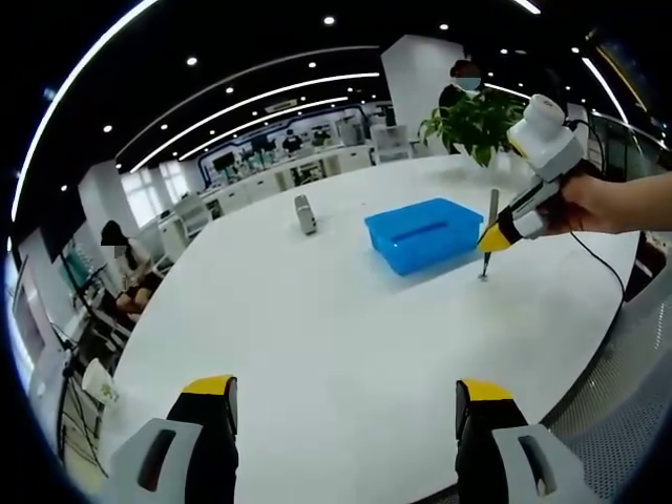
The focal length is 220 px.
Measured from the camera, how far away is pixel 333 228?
1.612ft

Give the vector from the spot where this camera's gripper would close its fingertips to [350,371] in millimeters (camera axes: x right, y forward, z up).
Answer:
(-2, 90, -38)

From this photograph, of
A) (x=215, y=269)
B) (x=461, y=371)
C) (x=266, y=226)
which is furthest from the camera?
(x=266, y=226)

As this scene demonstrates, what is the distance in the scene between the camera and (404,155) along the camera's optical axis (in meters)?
2.572

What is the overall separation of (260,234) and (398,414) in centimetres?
56.0

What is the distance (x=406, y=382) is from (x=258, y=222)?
680mm

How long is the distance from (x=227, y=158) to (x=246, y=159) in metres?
0.506

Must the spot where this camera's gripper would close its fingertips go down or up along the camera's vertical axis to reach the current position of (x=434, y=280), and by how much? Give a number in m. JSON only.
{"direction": "up", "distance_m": 0.049}

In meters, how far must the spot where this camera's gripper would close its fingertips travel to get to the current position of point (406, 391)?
0.090

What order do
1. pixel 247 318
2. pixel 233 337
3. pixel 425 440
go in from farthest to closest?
pixel 247 318 > pixel 233 337 > pixel 425 440

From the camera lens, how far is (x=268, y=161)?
4.596 m

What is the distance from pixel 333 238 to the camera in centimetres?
45.0

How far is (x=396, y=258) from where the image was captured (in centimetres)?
29.0

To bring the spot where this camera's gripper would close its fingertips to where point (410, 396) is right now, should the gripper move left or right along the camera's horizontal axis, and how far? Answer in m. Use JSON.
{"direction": "right", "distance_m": 0.051}

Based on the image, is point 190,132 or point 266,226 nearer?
point 266,226

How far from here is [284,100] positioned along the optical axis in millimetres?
3831

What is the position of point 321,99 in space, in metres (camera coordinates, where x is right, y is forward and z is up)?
(-0.638, 3.997, 4.098)

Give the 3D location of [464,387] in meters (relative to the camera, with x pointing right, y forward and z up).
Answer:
(0.056, 0.087, -0.055)

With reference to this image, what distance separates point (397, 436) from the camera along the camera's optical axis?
0.468 feet

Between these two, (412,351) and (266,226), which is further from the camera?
(266,226)

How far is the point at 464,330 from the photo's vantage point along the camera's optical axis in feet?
0.691

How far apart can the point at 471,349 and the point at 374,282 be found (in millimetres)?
161

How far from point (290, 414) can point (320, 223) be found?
44.3cm

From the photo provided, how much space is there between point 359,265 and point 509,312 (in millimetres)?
232

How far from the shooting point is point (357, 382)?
194mm

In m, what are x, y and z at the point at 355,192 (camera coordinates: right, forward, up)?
(0.021, 0.692, 0.265)

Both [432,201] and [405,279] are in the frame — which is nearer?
[405,279]
